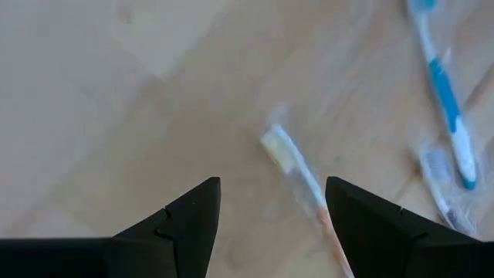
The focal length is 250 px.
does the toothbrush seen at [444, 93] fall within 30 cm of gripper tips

Yes

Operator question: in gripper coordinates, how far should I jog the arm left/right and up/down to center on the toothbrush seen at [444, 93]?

15.1 cm to the right; 2.3 cm up

